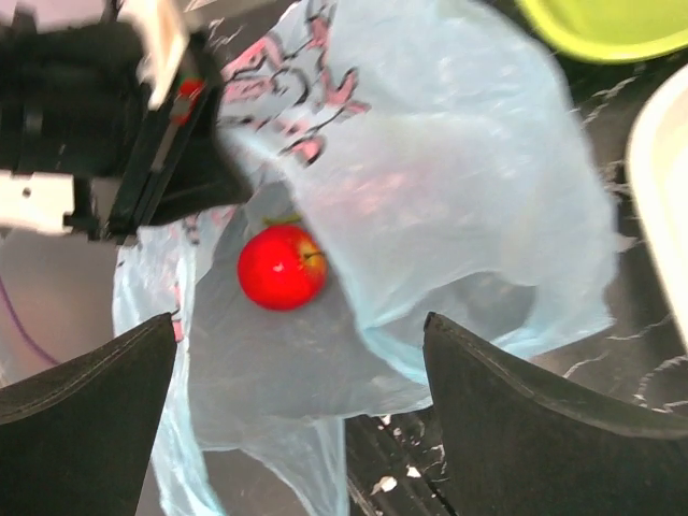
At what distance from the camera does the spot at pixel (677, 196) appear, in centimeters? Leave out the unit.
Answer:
33.4
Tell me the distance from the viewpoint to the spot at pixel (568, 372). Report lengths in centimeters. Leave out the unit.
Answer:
36.7
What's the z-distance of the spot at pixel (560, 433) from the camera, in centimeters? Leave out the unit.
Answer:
7.2
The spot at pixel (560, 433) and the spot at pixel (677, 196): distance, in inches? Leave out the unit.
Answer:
13.1
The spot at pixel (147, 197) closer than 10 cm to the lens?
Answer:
no
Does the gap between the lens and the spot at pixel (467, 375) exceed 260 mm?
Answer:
no
